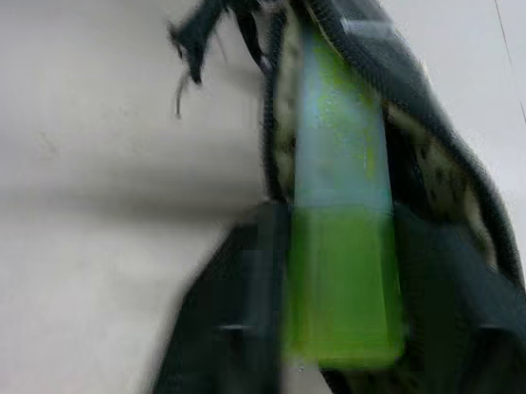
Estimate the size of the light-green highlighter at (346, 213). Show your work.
Physical size ~ 7.5 cm
Edge pixels: (343, 367), (350, 71)
Apparent size = sqrt((350 - 343)**2 + (367 - 71)**2) = 296 px
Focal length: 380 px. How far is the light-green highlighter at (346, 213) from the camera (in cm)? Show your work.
Depth = focal length * physical size / apparent size = 380 * 7.5 / 296 = 9.6 cm
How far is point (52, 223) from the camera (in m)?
0.123
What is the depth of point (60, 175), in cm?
12.7
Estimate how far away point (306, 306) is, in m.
0.085
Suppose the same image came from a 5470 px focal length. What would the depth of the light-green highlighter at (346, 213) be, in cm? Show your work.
Depth = focal length * physical size / apparent size = 5470 * 7.5 / 296 = 138.6 cm
